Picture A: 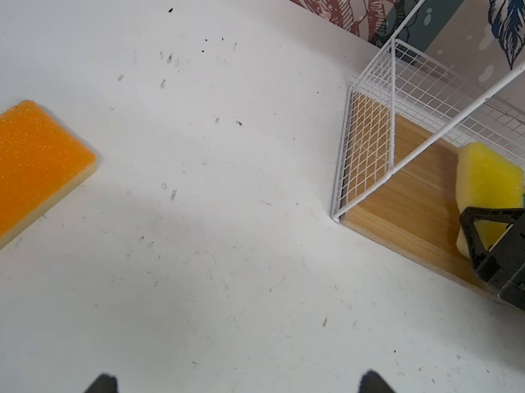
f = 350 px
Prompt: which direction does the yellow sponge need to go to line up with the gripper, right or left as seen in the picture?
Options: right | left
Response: left

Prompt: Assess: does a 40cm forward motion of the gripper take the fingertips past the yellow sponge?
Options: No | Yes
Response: Yes

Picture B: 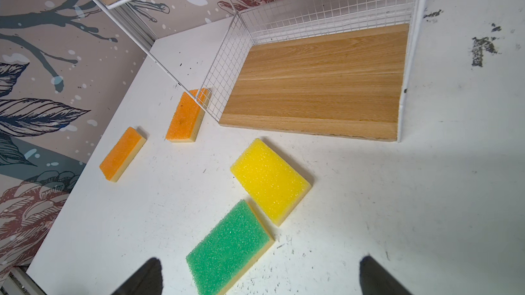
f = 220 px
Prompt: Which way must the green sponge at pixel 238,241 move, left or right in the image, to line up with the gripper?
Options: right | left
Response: right

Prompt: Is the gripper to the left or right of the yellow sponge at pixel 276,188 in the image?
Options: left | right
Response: left

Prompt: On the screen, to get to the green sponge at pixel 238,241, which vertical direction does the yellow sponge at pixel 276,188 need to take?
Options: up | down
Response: down

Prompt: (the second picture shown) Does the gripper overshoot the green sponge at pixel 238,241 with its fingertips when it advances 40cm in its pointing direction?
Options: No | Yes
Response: Yes

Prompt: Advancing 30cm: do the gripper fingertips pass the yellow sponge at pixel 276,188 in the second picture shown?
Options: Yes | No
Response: Yes

